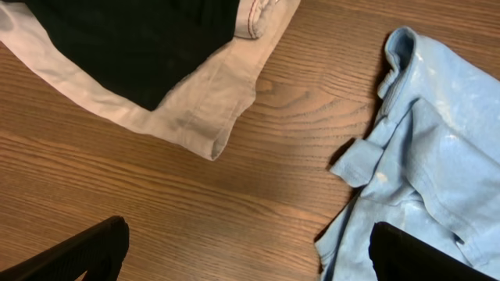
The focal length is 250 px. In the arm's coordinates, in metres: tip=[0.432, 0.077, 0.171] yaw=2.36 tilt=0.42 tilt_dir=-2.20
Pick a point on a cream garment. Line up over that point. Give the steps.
Cream garment: at (191, 120)
Spot straight below the gripper: (261, 166)
Offset right in the image: about -0.056 m
Offset up in the image: about 0.046 m
Image right, in the arm's axes = (cos(yaw), sin(yaw)) = (cos(2.36), sin(2.36)) = (-0.710, 0.704)
Image up, in the arm's axes = (-sin(yaw), cos(yaw)) = (-0.704, -0.710)
Move = offset right * image right + offset up * image up = -0.056 * (-0.710, 0.704) + 0.046 * (-0.704, -0.710) = (0.007, -0.072) m
Goal = tip + move = (0.432, 0.077) + (0.007, -0.072) = (0.439, 0.005) m
Length of the move = sqrt(0.007^2 + (-0.072)^2) = 0.072 m
Lined up to begin with (within 0.02 m)? 0.072 >= 0.02, so no
